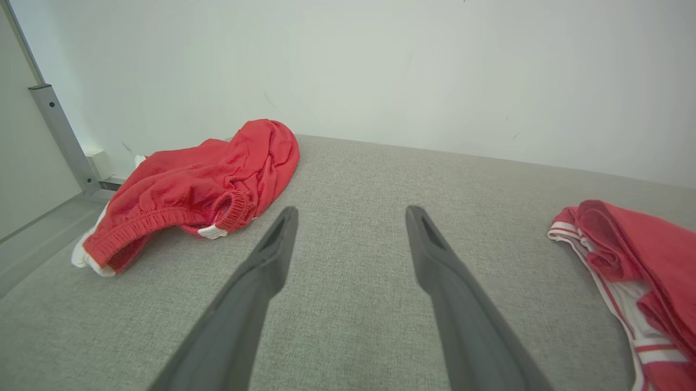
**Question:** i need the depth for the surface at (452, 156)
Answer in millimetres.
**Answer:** Roughly 434 millimetres from the viewpoint.

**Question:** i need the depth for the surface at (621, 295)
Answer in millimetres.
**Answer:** Roughly 206 millimetres from the viewpoint.

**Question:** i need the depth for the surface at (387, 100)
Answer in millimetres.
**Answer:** Roughly 596 millimetres from the viewpoint.

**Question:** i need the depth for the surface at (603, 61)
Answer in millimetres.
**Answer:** Roughly 492 millimetres from the viewpoint.

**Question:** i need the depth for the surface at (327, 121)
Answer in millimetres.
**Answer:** Roughly 642 millimetres from the viewpoint.

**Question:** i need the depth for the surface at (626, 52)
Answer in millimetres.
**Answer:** Roughly 477 millimetres from the viewpoint.

